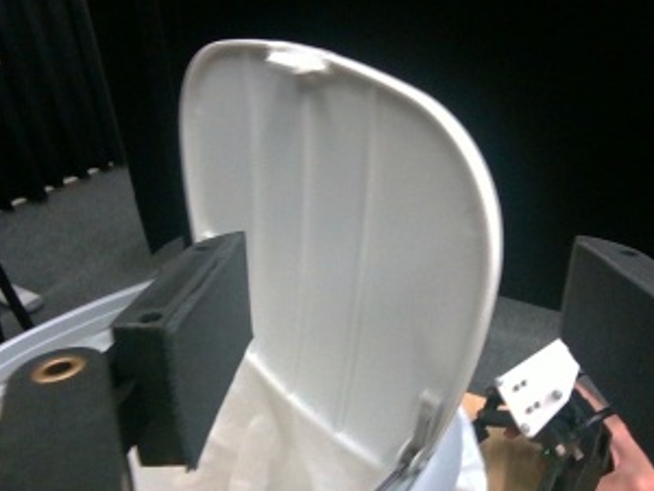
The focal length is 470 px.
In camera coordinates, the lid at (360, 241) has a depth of 6 inches.
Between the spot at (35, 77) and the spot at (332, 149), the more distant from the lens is the spot at (35, 77).
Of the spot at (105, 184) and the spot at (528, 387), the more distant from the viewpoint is the spot at (105, 184).
